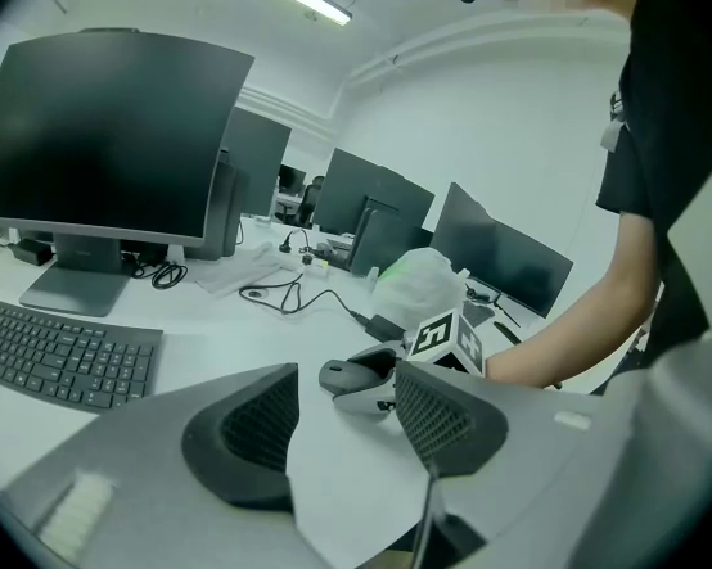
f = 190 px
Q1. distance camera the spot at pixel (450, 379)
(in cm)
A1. About 7.2 centimetres.

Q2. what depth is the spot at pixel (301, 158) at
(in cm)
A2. It's about 288.4 centimetres away.

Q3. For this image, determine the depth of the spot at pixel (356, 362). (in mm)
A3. 313 millimetres, roughly.

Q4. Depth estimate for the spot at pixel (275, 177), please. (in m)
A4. Somewhere near 0.577 metres.

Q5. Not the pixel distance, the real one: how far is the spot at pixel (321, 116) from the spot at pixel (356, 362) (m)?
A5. It comes to 3.311 metres.

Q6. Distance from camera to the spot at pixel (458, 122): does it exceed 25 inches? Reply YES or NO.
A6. YES

